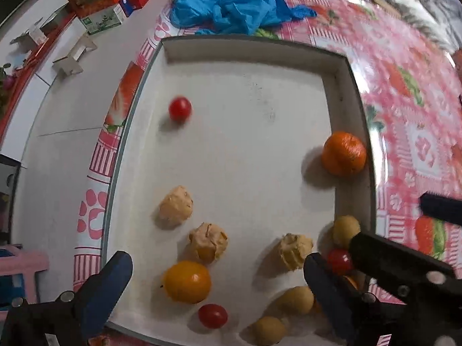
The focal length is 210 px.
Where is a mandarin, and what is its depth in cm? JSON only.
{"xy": [344, 153], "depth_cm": 13.9}
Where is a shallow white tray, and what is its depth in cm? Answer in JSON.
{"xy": [248, 43], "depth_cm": 17.8}
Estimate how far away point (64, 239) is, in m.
0.756
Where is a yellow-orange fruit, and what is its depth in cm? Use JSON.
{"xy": [187, 281], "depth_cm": 13.5}
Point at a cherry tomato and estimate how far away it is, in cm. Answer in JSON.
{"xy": [180, 109], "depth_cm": 17.5}
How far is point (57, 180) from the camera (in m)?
0.830
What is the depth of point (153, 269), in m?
0.167
